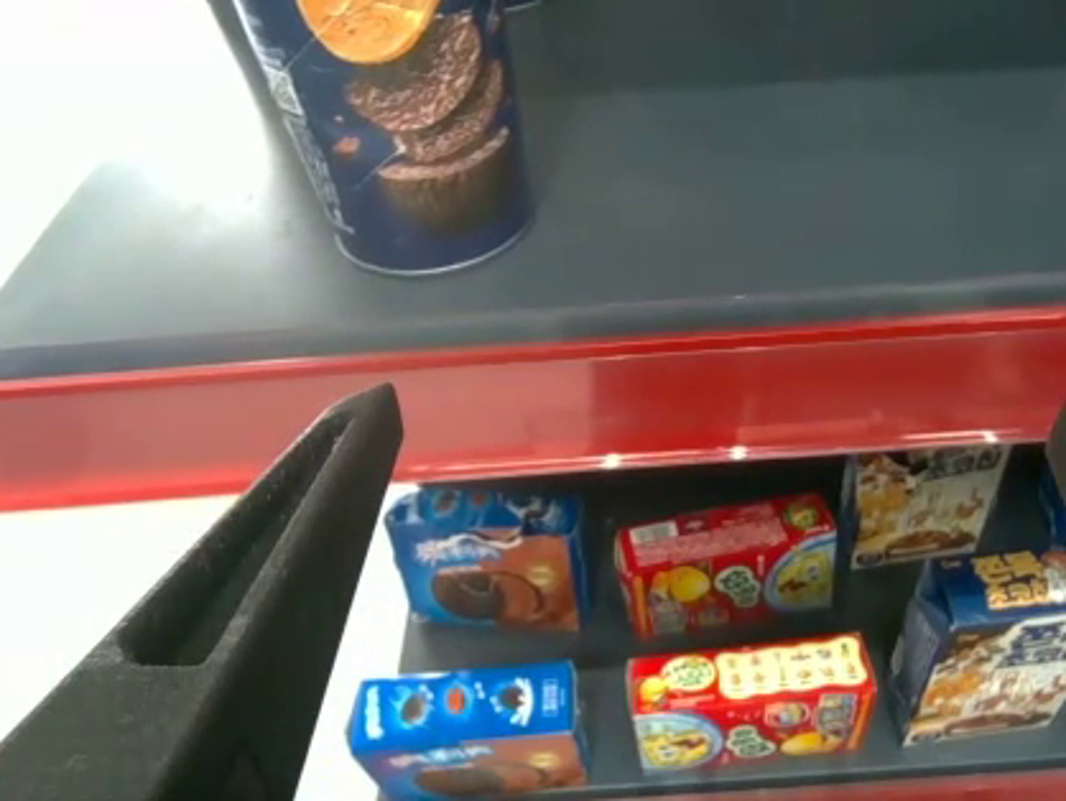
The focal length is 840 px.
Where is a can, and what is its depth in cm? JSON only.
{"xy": [388, 72], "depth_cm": 20.6}
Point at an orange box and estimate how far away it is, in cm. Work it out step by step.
Pixel: (768, 700)
Edges: (634, 716), (874, 688)
Span in pixels = √((874 - 634)² + (716 - 688)²) = 242 px
True span ≈ 14.6 cm
Distance from the camera = focal length · true span / span in pixels = 840 · 14.6 / 242 = 50.7 cm
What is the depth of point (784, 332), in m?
0.235
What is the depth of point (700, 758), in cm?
52.7
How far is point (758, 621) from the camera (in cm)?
61.0
